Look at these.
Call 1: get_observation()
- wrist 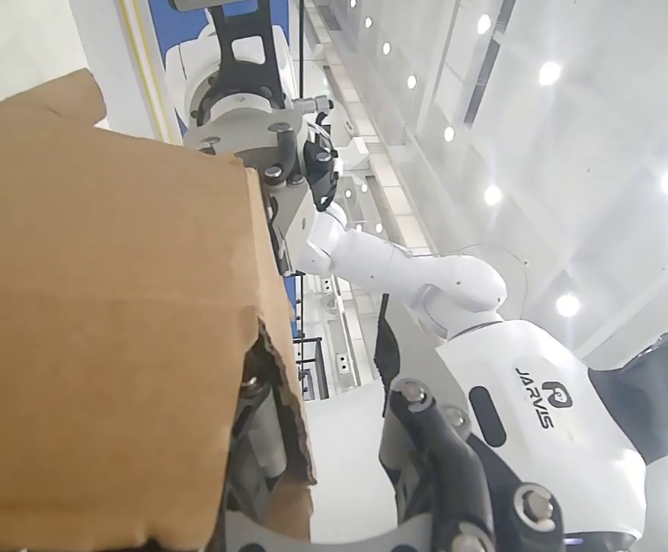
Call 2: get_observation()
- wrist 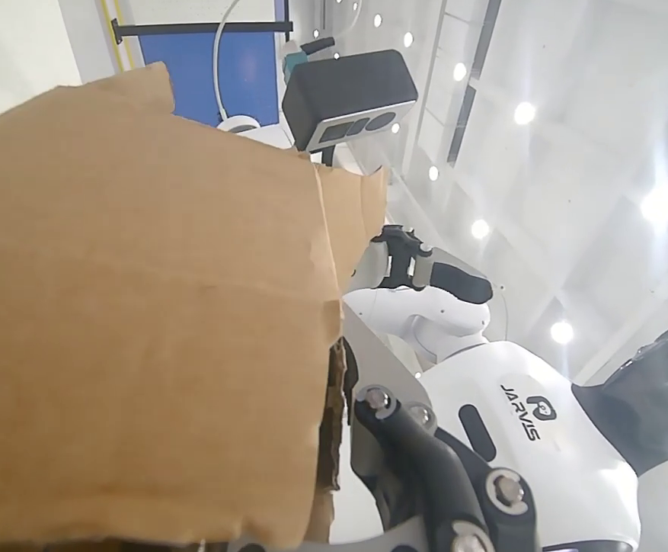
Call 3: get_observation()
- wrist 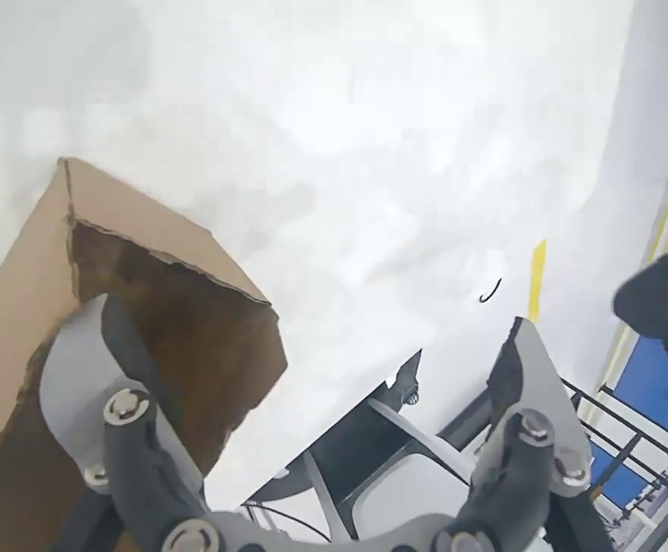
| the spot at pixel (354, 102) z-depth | 0.23 m |
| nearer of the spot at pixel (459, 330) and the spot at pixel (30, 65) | the spot at pixel (30, 65) |
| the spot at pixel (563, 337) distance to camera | 2.68 m |
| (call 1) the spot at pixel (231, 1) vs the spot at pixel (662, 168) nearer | the spot at pixel (231, 1) |
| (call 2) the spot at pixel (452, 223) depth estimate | 6.03 m |
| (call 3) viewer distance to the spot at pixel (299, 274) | 0.27 m |
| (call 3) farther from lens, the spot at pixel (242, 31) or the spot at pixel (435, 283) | the spot at pixel (435, 283) |
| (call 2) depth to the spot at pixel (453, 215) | 6.00 m |
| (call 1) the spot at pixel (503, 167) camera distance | 5.21 m |
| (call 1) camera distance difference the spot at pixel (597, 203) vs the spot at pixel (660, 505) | 0.94 m |
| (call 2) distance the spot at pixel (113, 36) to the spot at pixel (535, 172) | 4.65 m |
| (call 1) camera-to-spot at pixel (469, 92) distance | 5.59 m |
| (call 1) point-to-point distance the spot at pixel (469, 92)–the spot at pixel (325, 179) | 6.37 m |
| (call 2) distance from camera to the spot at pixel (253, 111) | 2.99 m |
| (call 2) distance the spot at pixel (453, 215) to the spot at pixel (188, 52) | 4.54 m |
